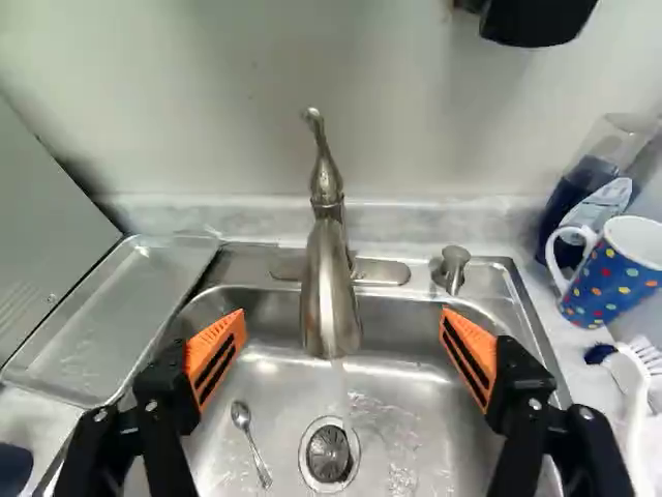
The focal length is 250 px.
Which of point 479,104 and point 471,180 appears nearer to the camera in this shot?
point 479,104

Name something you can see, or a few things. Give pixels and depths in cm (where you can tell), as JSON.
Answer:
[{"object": "sink", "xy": [284, 392], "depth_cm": 51.7}, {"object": "faucet", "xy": [330, 281]}]

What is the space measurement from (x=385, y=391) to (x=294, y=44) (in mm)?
594

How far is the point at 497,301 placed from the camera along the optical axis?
390mm

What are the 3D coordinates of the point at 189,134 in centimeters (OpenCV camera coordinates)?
(-25.3, -20.9, 41.2)

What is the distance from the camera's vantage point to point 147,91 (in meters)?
0.370

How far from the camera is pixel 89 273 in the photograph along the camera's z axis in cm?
47.4

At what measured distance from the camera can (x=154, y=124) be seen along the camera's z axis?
16.02 inches

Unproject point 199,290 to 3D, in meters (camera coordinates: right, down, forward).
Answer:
(-0.260, 0.058, 0.454)

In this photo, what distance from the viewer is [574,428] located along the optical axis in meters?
0.096

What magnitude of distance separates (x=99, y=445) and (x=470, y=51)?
451mm

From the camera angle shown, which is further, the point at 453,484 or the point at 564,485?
the point at 453,484

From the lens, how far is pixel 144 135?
1.387ft

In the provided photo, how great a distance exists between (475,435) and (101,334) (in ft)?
2.154

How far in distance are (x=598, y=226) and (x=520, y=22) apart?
270mm

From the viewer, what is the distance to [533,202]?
40.5cm

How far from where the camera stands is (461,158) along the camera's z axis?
386 millimetres

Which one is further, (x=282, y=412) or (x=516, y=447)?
(x=282, y=412)
